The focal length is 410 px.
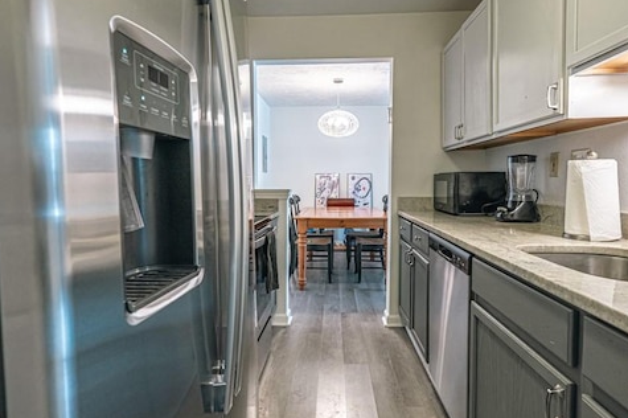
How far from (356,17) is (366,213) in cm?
249

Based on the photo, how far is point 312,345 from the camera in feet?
9.43

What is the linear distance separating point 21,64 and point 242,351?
2.93 feet

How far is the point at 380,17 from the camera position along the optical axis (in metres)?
3.16

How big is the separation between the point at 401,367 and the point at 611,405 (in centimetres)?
185

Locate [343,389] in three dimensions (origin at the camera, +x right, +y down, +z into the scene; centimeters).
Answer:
(16, 100, 227)

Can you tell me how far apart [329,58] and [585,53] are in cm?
210

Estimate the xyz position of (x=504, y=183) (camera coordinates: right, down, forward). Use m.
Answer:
(1.29, -0.17, 2.76)

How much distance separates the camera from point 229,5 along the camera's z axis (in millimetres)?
963

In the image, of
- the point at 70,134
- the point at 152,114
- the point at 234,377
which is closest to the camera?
the point at 70,134

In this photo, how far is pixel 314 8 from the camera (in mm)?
3055

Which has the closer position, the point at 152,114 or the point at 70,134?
the point at 70,134

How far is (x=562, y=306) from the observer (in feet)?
3.03

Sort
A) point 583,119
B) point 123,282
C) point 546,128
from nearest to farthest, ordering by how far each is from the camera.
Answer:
point 123,282, point 583,119, point 546,128

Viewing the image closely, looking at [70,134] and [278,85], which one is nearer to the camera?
[70,134]

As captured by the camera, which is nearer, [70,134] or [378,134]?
[70,134]

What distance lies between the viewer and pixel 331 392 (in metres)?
2.24

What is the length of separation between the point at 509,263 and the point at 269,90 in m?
5.19

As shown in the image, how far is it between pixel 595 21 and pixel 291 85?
4.53 meters

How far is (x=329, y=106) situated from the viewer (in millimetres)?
7146

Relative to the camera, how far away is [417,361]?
261 cm

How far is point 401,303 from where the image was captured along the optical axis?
3.15 metres

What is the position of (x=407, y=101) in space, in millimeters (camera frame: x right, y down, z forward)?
(735, -843, 3195)
